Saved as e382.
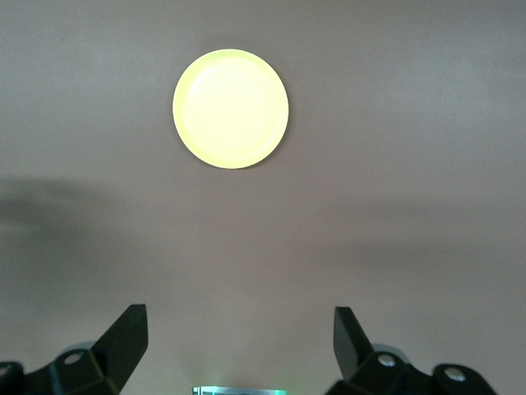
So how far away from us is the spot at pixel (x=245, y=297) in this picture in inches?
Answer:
23.7
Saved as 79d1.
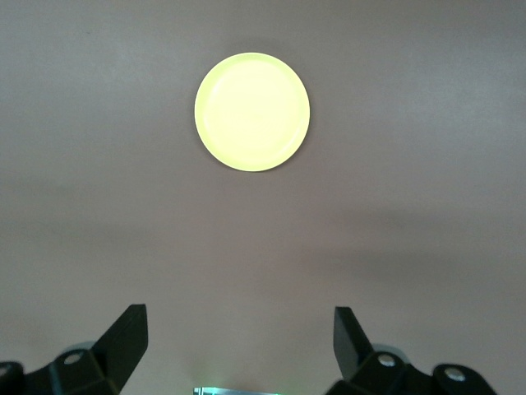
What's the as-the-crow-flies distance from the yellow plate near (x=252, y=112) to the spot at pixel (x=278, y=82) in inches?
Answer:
2.5
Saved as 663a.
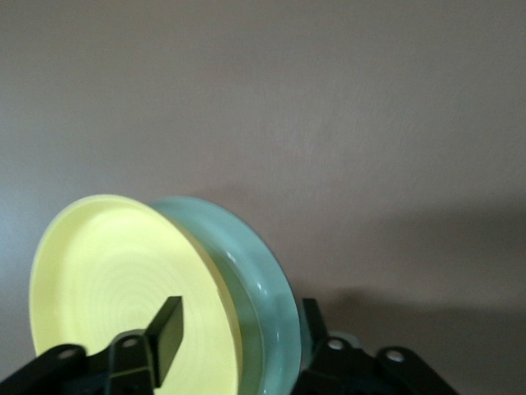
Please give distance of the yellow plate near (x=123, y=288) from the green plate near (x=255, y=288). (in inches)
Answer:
4.2
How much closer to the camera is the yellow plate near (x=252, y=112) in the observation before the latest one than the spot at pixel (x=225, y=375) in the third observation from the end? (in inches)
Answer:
4.7
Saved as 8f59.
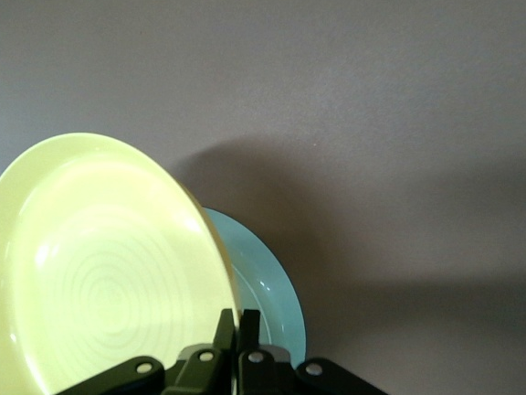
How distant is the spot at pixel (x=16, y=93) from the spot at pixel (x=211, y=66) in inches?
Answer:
9.5
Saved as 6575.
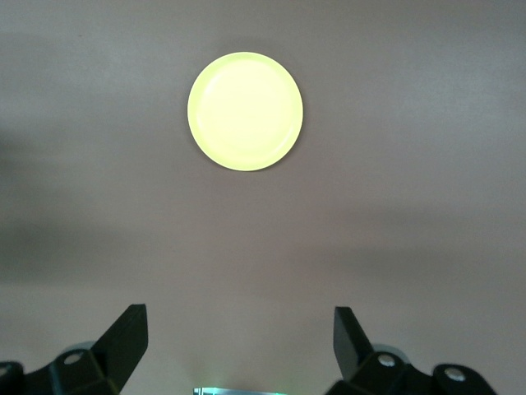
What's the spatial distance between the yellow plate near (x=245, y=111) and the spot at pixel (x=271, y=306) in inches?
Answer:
14.1
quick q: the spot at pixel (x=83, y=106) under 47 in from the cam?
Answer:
yep
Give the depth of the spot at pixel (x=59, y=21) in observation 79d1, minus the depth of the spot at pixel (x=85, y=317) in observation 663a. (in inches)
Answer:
10.0
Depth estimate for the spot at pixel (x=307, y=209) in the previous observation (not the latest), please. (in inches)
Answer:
9.3
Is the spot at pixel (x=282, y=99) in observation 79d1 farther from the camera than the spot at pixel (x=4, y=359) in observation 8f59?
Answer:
yep
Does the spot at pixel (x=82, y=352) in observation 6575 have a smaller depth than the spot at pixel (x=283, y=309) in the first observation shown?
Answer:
yep
